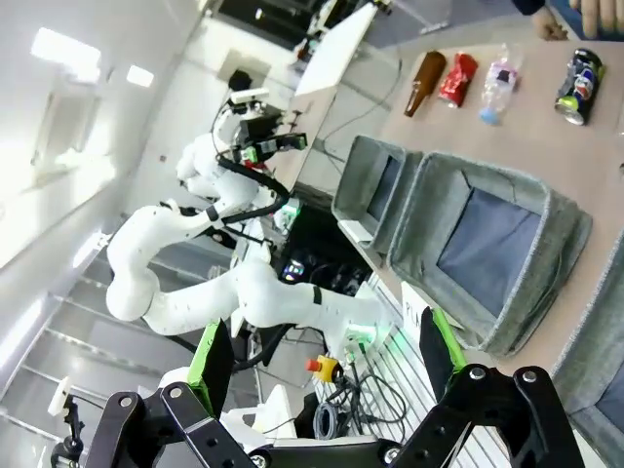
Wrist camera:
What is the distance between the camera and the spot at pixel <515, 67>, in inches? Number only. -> 20.9
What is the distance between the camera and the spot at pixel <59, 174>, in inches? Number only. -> 118.7
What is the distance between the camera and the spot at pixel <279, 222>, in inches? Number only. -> 84.9
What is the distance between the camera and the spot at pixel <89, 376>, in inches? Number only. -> 126.9
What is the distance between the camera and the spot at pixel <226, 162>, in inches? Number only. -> 27.9
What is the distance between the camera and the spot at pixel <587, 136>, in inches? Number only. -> 15.2
